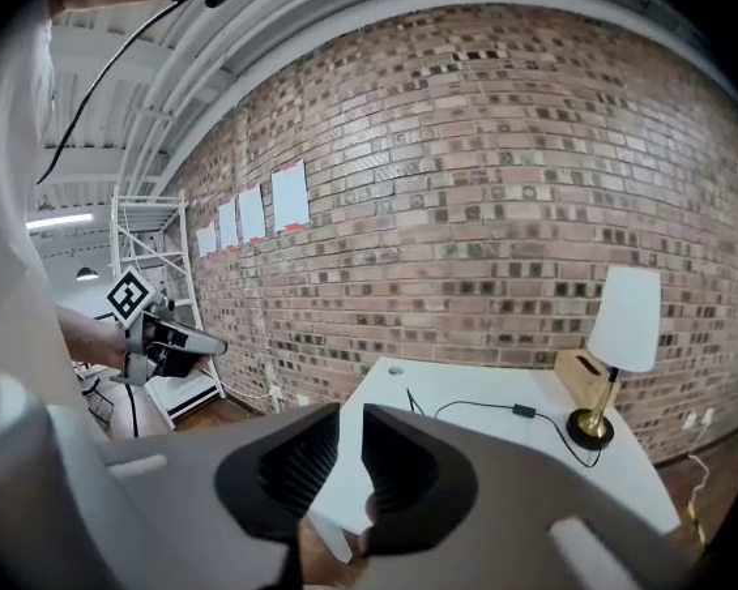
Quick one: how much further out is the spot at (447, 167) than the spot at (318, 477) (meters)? 0.511
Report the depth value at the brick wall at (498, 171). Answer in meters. 0.530
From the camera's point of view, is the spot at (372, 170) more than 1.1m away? nope
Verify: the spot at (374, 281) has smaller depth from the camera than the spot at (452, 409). nope
